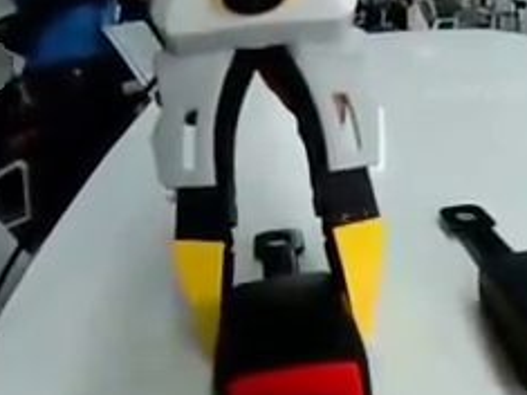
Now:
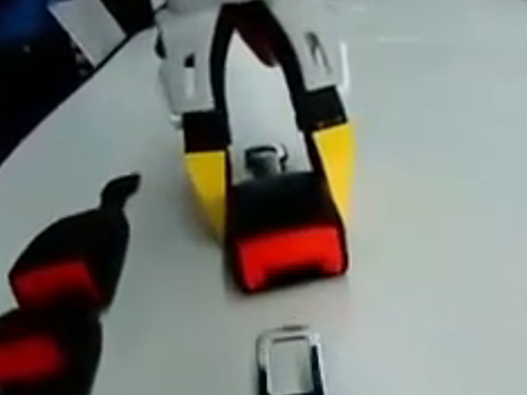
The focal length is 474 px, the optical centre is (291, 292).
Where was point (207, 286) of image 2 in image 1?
[484, 386]
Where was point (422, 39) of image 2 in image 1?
[519, 87]
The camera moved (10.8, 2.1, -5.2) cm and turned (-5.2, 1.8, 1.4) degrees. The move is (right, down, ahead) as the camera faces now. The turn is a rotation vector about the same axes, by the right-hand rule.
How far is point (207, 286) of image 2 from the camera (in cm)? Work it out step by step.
Same point in image 1: (484, 386)
Lens distortion: too large to triangulate
Depth by eye ≈ 22.2 cm
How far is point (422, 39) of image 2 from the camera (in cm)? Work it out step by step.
Same point in image 1: (519, 87)
Lens distortion: too large to triangulate
Depth by eye ≈ 61.1 cm
